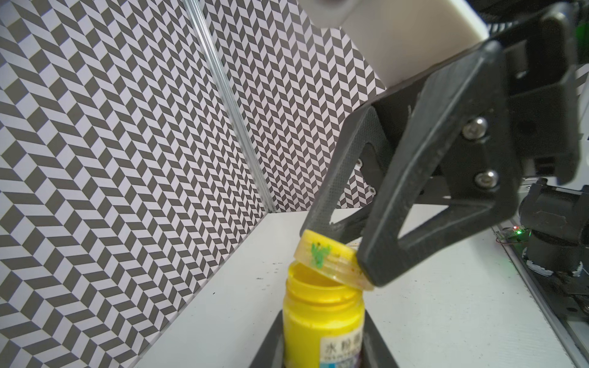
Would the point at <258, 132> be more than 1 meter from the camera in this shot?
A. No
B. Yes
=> A
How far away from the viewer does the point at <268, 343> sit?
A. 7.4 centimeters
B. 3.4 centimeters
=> A
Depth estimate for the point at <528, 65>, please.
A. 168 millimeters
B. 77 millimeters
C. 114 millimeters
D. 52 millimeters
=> B
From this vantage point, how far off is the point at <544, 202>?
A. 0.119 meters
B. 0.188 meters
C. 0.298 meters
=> C
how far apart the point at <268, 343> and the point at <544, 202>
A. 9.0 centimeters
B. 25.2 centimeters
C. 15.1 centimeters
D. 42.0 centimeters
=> D
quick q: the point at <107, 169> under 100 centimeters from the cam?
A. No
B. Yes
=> B
